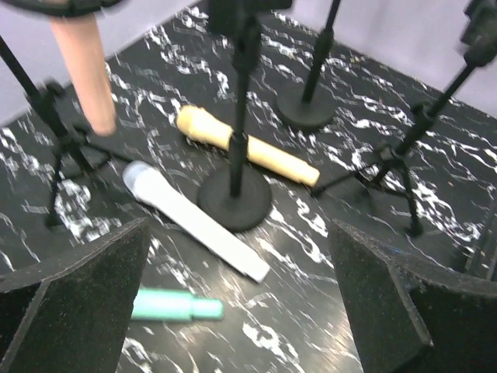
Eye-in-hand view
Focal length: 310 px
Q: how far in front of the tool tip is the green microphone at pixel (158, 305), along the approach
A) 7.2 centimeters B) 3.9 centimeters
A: B) 3.9 centimeters
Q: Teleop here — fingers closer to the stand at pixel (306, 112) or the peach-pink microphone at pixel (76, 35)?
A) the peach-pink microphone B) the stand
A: A) the peach-pink microphone
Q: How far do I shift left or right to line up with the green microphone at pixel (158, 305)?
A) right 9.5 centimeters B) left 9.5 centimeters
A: B) left 9.5 centimeters
